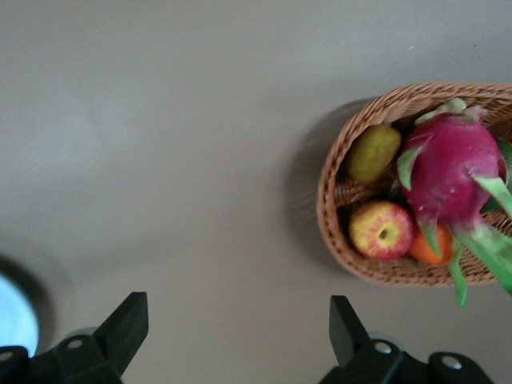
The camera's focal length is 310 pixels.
Q1. What would it take, sideways and vertically, for the arm to point at the basket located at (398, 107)? Round it.
A1. Right: 17 centimetres, then up: 14 centimetres

Q2. Before approaching the brownish-yellow fruit located at (376, 147), how far must I move horizontally and vertically to be lined up? Round it.
A2. Right: 14 centimetres, then up: 10 centimetres

Q3. Which would be closer to the fingertips, the small orange fruit located at (420, 250) or the apple?
A3. The apple

Q4. In gripper-forward terms, how far away is the basket from the tips? Round it.
A4. Approx. 19 centimetres

